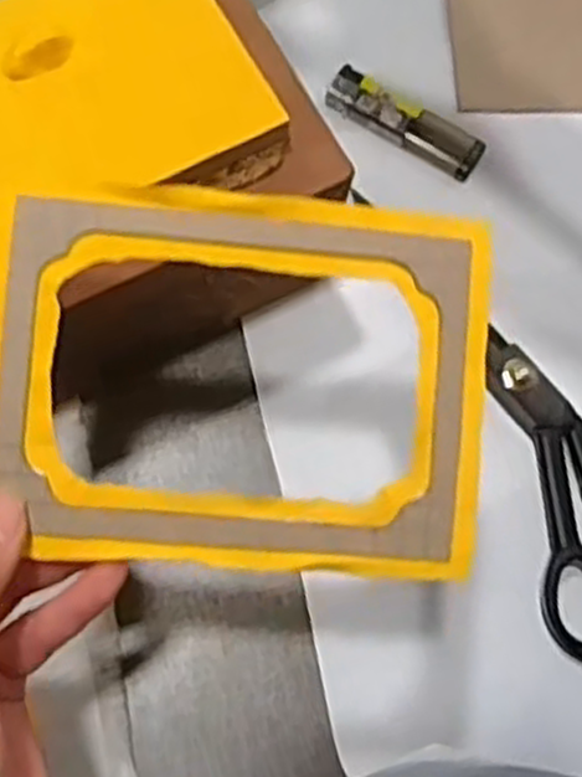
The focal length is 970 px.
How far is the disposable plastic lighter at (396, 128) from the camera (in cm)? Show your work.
Edges: (330, 80), (478, 165)
Actual span ≈ 8.4 cm
Span in the image = √((478 - 330)² + (165 - 80)²) = 171 px
Distance = focal length · actual span / span in the image = 970 · 8.4 / 171 = 47.6 cm
